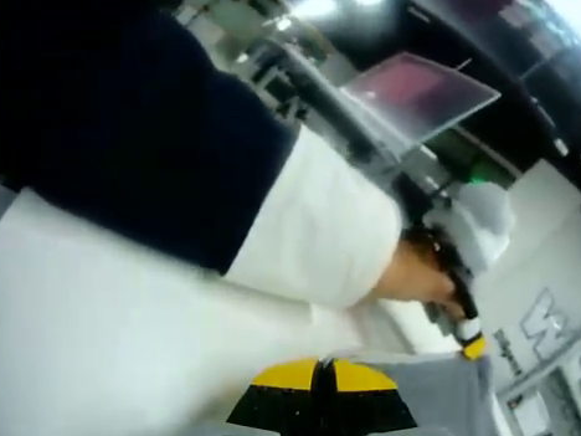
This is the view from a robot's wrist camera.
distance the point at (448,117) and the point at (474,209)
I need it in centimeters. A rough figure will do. 26 centimeters.
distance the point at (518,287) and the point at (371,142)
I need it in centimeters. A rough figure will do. 262 centimeters.
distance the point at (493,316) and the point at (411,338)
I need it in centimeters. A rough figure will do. 250 centimeters.
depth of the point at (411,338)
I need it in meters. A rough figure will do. 0.29 meters.
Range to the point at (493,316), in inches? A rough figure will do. 73 inches.
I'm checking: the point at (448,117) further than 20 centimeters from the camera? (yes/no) Yes.
